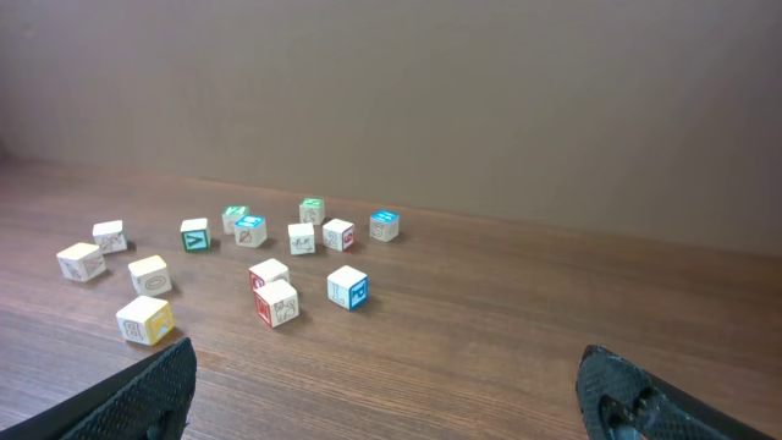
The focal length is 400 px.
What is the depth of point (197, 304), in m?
0.401
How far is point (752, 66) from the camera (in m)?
0.461
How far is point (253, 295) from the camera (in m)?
0.419
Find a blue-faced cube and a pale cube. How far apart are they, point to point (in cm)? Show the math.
Blue-faced cube: pixel (348, 281), depth ≈ 39.7 cm
Pale cube: pixel (144, 318), depth ≈ 33.8 cm
Gap across the image ≈ 17.1 cm
Depth gap = 39.7 - 33.8 = 5.9 cm
Distance = √(gap across the image² + depth gap²) = √(17.1² + 5.9²) = 18.1 cm
